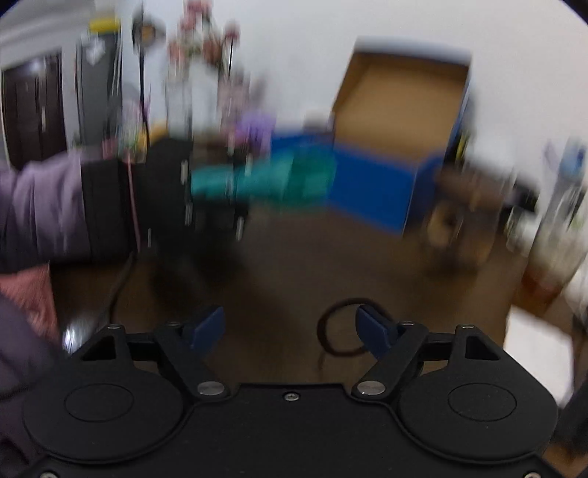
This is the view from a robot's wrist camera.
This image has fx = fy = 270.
Input: Which is the more distant of the spot at pixel <271, 294> and the spot at pixel <311, 122>? Answer in a sentence.
Output: Checking the spot at pixel <271, 294> against the spot at pixel <311, 122>, the farther from the camera turns out to be the spot at pixel <311, 122>.
Input: In this picture, how far from the camera is the spot at pixel <308, 104>? Tell me briefly.
Output: The depth of the spot at pixel <308, 104> is 81.8 centimeters.
Input: in the picture how much farther away the spot at pixel <107, 288> is than the spot at pixel <226, 356>
Answer in a sentence.
Output: Depth-wise, the spot at pixel <107, 288> exceeds the spot at pixel <226, 356> by 5.7 centimeters.
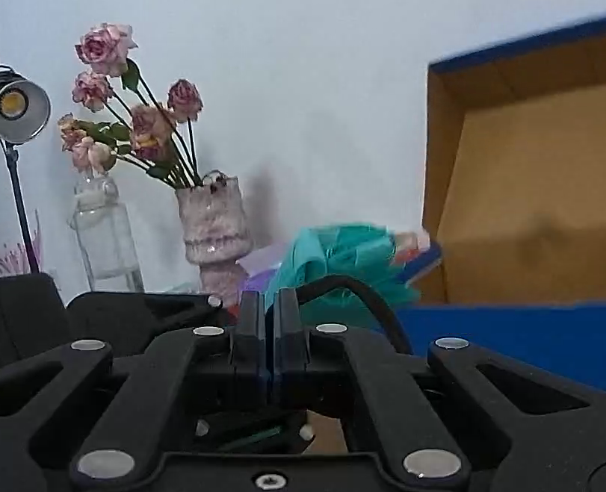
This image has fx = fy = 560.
Input: Which is the more distant of the spot at pixel <202, 51> and the spot at pixel <560, 69>? Answer in a sentence.
Output: Checking the spot at pixel <202, 51> against the spot at pixel <560, 69>, the farther from the camera turns out to be the spot at pixel <202, 51>.
Input: In this picture, how far from the camera is the spot at pixel <253, 59>? Tell me briefly.
Output: The depth of the spot at pixel <253, 59> is 101.6 centimeters.
Input: in the picture how much farther away the spot at pixel <273, 241> is than the spot at pixel <167, 417>
Answer in a sentence.
Output: Depth-wise, the spot at pixel <273, 241> exceeds the spot at pixel <167, 417> by 103.4 centimeters.
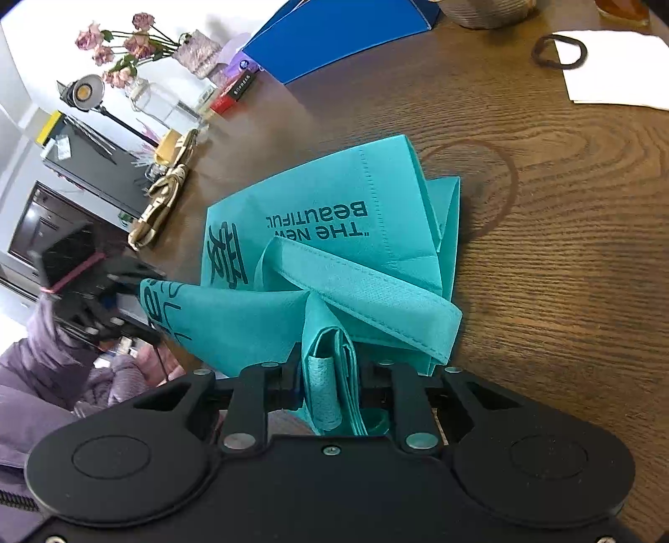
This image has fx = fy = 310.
Input: Which is the more distant of the spot at pixel <199, 392> and the spot at pixel <557, 284>? Answer in a sentence.
Output: Checking the spot at pixel <199, 392> against the spot at pixel <557, 284>, the farther from the camera turns out to be the spot at pixel <557, 284>.
Input: In this picture, how far from the camera is the spot at pixel <268, 171>? Tell me briefly.
Output: The depth of the spot at pixel <268, 171> is 34.5 centimeters.
Input: in the picture how much farther away the spot at pixel <255, 174> is than the spot at pixel <460, 144>
Answer in a sentence.
Output: Depth-wise, the spot at pixel <255, 174> exceeds the spot at pixel <460, 144> by 18.0 centimeters.
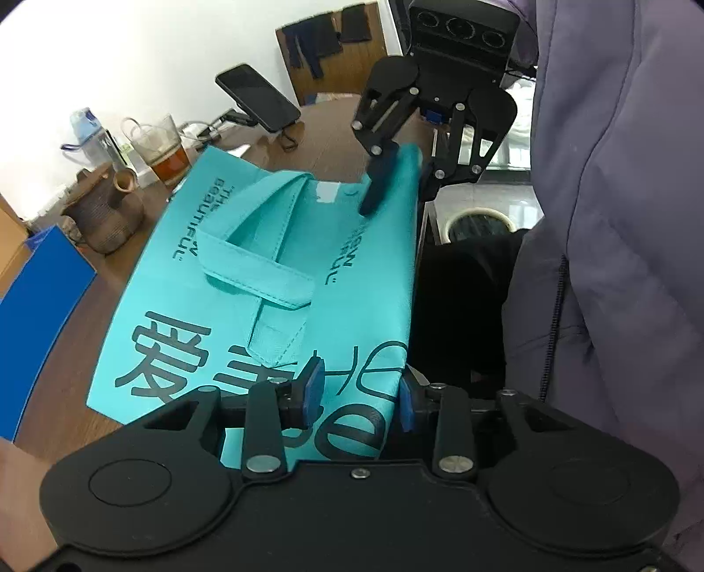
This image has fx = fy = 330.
Input: Which is the more distant of the spot at pixel <484, 104> and the spot at pixel <537, 411>? Answer in a sentence.
Output: Checking the spot at pixel <484, 104> against the spot at pixel <537, 411>, the farther from the camera turns out to be the spot at pixel <484, 104>.
Input: In this picture, how far from the camera is the spot at pixel <163, 133>? Tell me briefly.
Output: The depth of the spot at pixel <163, 133> is 39.5 centimeters.
Input: in the picture how much farther away the spot at pixel <293, 57> is than the spot at pixel <452, 439>
Answer in a sentence.
Output: Depth-wise, the spot at pixel <293, 57> exceeds the spot at pixel <452, 439> by 84.8 centimeters.
